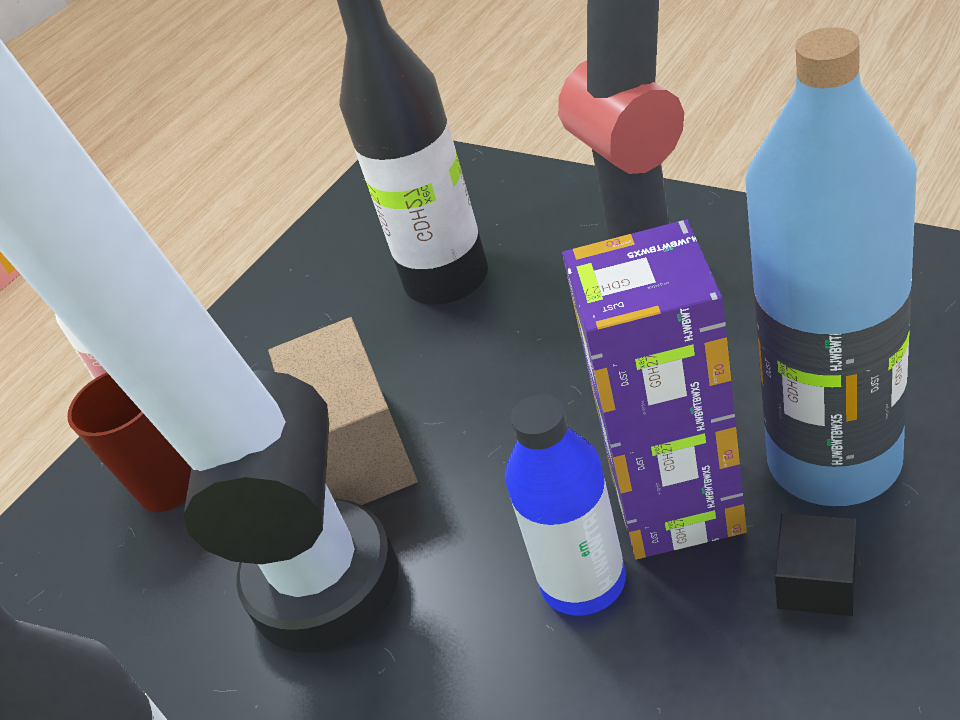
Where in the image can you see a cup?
[129,445]

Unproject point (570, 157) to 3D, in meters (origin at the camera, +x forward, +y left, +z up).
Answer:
(2.205, -0.173, 0.386)

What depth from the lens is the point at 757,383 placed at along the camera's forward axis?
83.7 centimetres

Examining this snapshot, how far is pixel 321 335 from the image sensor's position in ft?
2.810

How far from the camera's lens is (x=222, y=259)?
2219 millimetres

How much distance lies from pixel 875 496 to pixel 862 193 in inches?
9.60

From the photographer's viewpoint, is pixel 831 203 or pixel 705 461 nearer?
pixel 831 203

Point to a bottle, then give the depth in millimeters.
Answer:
[563,510], 658 millimeters

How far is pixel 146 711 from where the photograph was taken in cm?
56.2

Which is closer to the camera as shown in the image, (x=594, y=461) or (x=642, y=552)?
(x=594, y=461)

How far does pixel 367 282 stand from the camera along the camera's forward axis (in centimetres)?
102.2

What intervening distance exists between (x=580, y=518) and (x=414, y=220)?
340 millimetres

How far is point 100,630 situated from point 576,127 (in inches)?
19.17

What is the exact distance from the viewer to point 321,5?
114.83 inches

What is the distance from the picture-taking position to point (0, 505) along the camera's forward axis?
186.6cm

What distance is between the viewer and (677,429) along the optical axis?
67.2 cm

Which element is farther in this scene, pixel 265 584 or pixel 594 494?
pixel 265 584

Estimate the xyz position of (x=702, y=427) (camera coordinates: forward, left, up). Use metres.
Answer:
(0.674, -0.130, -0.039)

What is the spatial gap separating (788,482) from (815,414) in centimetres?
8.0
